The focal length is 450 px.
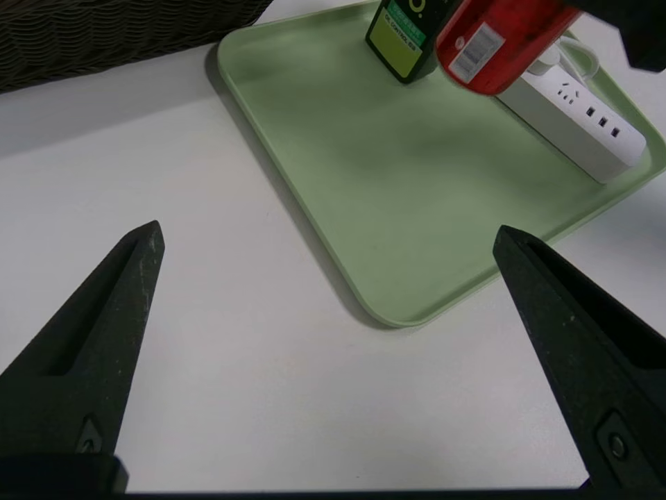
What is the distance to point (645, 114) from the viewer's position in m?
0.493

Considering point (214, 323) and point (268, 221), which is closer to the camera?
point (214, 323)

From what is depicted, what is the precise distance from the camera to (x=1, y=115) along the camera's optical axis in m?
0.280

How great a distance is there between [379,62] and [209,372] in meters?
0.301

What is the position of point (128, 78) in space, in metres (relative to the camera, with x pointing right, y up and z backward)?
(-0.153, 0.128, -0.322)

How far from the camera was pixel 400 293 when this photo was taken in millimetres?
317

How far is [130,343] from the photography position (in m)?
0.091

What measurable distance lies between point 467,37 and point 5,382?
25.9cm

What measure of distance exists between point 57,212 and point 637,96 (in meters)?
0.565

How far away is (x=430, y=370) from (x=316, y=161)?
170 millimetres

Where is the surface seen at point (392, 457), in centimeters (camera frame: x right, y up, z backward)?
(3.5, -12.6, -27.3)

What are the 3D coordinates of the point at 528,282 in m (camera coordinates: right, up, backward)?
(0.046, -0.008, -0.110)

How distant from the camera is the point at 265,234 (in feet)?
1.003

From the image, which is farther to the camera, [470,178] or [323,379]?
[470,178]

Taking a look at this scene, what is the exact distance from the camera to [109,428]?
0.079 metres

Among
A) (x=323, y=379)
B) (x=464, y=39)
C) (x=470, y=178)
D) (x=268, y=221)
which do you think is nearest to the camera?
(x=464, y=39)

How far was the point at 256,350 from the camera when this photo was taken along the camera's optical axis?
0.272m

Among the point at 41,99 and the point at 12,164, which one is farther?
the point at 41,99

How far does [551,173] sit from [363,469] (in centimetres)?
30.3

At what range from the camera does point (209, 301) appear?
0.904 ft

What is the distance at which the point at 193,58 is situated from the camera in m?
0.347

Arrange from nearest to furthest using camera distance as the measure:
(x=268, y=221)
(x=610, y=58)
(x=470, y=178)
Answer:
1. (x=268, y=221)
2. (x=470, y=178)
3. (x=610, y=58)

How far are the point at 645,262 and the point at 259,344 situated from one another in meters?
0.343
